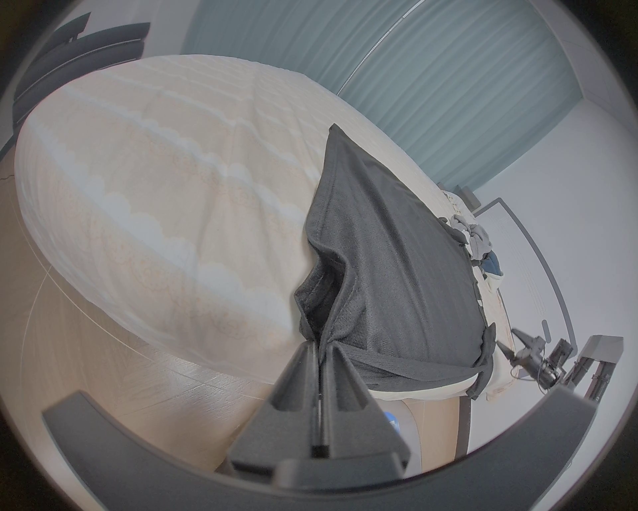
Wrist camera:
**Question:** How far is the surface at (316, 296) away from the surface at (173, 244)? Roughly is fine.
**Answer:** 0.09 metres

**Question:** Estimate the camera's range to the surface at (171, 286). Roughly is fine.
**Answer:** 0.08 metres

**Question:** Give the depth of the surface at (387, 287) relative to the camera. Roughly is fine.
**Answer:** 0.16 metres

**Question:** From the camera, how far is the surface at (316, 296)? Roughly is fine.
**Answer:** 0.11 metres

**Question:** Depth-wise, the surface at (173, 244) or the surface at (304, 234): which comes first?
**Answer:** the surface at (173, 244)

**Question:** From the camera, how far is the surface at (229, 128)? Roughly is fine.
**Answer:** 0.15 metres

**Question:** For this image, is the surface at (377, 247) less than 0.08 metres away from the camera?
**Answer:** no

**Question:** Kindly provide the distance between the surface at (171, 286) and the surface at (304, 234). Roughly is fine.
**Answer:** 0.10 metres

